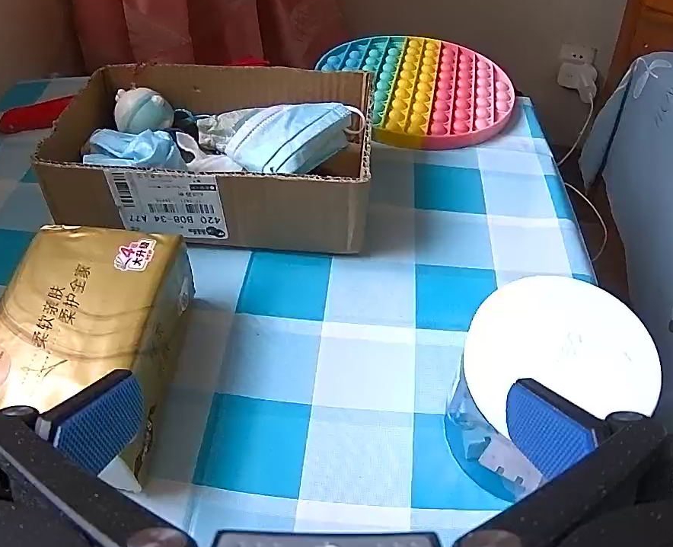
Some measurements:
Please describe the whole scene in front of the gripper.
A table with a blue-and-white checked cover holds an open cardboard box of face masks, a gold package, a rainbow bubble-pop mat and a clear container with a white lid. Two gripper fingers with blue pads reach in from the bottom of the view. Behind the table are a reddish curtain and a wall with a power outlet.

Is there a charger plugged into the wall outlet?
Yes, a white charger with a cable is plugged into the outlet.

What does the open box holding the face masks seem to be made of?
It seems to be made of brown corrugated cardboard.

Kindly provide the distance between the round rainbow silicone bubble-pop mat near (422, 91) and the white lid near (562, 349). Measure in inches.
13.2 inches

Please tell me the depth of the round rainbow silicone bubble-pop mat near (422, 91) as seen from the camera. Measure in inches.
20.2 inches

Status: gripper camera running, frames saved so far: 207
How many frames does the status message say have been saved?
207 frames

depth from camera for the open brown cardboard box near (269, 212)
Measure in inches.
14.0 inches

